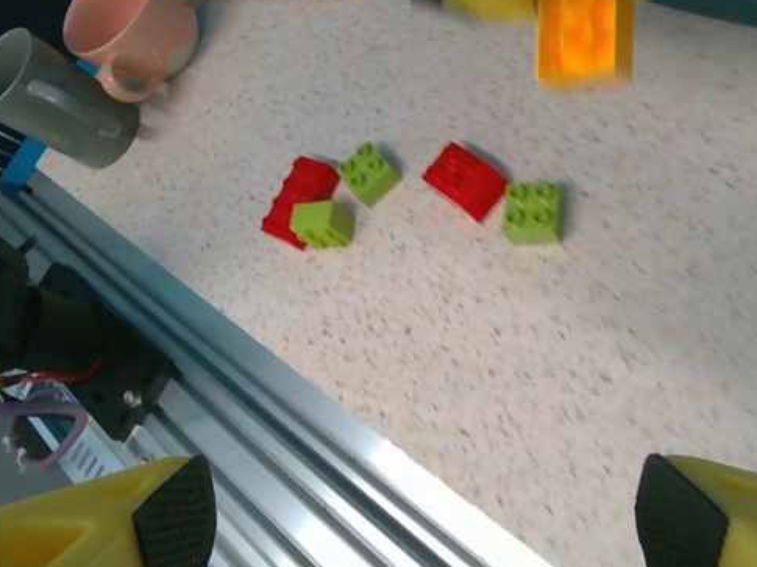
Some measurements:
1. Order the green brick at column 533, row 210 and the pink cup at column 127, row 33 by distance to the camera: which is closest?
the green brick
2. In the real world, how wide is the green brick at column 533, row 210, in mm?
approximately 33mm
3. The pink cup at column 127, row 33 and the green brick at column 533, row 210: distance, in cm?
approximately 38.7cm
